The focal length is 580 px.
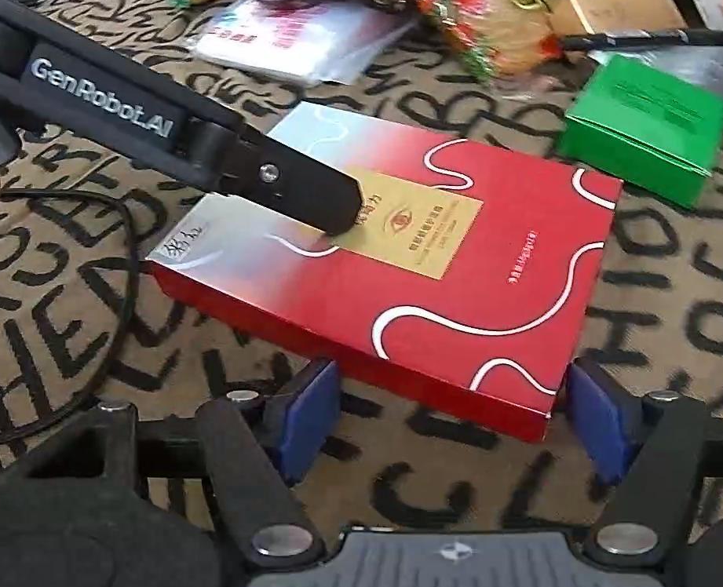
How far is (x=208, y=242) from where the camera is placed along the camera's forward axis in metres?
0.178

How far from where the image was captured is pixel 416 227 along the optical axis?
6.54 inches

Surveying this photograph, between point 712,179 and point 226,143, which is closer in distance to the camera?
point 226,143

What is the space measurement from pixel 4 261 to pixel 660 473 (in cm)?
26.1

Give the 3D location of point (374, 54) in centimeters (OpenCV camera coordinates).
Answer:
(0.4, -11.5, 26.7)

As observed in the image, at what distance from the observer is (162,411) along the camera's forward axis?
17.3 cm

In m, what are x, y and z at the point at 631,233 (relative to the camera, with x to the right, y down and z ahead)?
(0.098, -0.021, 0.197)

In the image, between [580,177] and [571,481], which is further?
[580,177]

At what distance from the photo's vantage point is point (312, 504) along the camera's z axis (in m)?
0.149

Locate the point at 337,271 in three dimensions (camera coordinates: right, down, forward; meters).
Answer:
(-0.007, -0.006, 0.160)

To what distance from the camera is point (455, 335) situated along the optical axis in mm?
145

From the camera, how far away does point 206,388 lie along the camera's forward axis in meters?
0.176

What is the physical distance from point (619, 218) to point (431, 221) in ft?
0.280

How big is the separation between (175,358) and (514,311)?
0.109 metres

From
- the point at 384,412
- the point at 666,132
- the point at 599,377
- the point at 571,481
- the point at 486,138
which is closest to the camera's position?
the point at 599,377

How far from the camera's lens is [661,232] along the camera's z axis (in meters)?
0.196

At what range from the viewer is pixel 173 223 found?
9.11 inches

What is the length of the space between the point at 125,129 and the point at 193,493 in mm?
89

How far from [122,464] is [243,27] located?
294 millimetres

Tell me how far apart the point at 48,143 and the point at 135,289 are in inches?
5.96

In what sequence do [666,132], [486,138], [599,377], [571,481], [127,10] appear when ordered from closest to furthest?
[599,377], [571,481], [666,132], [486,138], [127,10]

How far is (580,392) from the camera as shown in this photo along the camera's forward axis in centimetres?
11.7

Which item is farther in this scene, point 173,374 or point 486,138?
point 486,138
